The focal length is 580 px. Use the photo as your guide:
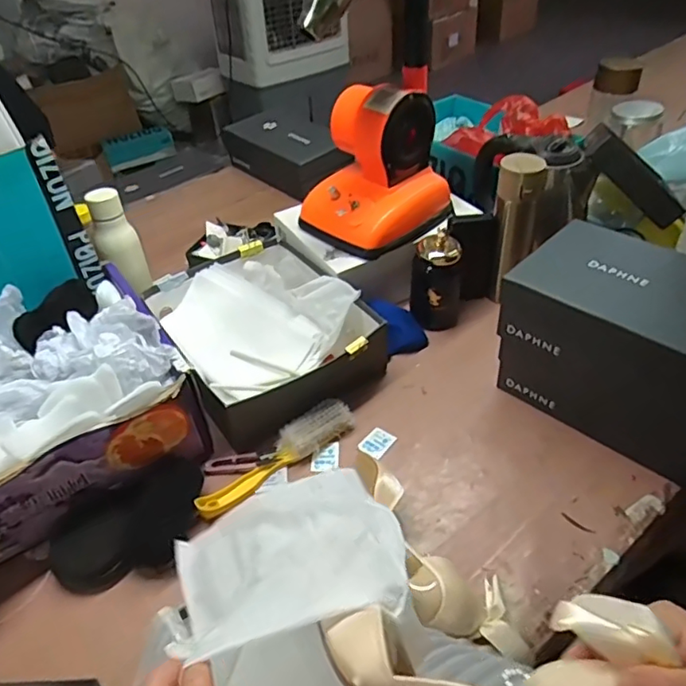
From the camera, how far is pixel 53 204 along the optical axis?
761 mm

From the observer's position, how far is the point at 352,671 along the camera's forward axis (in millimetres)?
340

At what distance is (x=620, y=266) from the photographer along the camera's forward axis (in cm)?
68.9

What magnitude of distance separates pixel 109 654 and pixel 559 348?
1.974ft

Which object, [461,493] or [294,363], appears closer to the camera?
[461,493]

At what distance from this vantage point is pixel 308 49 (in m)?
2.661

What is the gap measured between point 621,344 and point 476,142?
0.564m

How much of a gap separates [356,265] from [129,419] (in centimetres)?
41.0

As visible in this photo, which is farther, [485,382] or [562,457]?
[485,382]

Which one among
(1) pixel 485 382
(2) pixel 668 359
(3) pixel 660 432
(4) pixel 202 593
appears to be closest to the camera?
(4) pixel 202 593

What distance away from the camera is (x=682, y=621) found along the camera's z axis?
0.314 meters

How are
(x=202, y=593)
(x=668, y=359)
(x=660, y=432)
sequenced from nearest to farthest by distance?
1. (x=202, y=593)
2. (x=668, y=359)
3. (x=660, y=432)

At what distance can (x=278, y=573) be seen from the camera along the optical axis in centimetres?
40.6

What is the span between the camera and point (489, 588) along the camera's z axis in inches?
23.26

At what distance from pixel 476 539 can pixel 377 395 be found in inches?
9.91

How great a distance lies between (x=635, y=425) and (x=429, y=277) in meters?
0.344

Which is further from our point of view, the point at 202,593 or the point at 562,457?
the point at 562,457

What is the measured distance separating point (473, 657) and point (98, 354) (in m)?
0.498

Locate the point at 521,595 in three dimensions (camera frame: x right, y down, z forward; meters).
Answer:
(0.187, 0.265, 0.604)

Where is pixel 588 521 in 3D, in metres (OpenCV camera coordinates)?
(0.284, 0.207, 0.666)

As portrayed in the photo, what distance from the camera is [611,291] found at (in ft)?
2.206

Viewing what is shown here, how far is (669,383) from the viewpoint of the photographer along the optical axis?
24.59 inches

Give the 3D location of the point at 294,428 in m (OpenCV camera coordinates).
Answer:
(-0.064, 0.112, 0.756)
